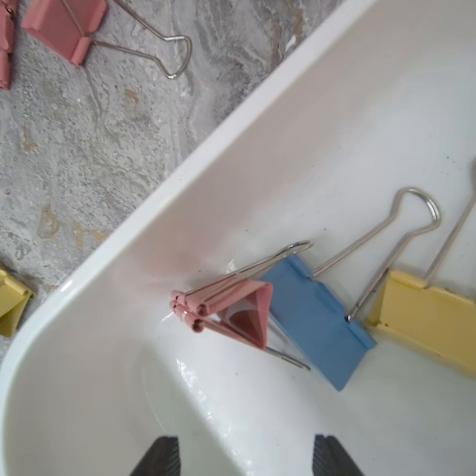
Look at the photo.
To get the pink binder clip @ (65, 12) over to the yellow binder clip @ (450, 325), would it have to go right or left in the image? Answer: right
The blue clip @ (333, 341) is where the yellow binder clip @ (450, 325) has to end up. Which way does it move, left or right? Answer: left
Relative to where the blue clip @ (333, 341) is in the frame, is the pink binder clip @ (65, 12) up or down? Answer: up
If the gripper has to reach the yellow binder clip @ (450, 325), which way should it move vertically in the image, up or down? Answer: up
